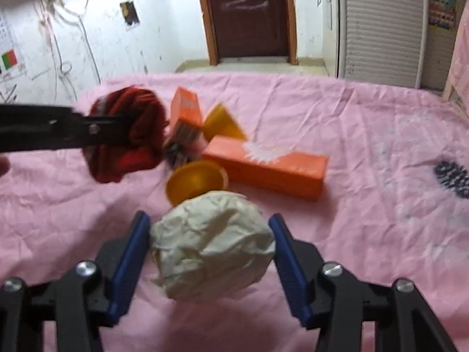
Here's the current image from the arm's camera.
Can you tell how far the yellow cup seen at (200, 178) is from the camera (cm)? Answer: About 18.6 cm.
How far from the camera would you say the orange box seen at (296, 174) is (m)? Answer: That's 0.165 m.
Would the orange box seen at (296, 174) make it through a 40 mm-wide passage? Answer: yes
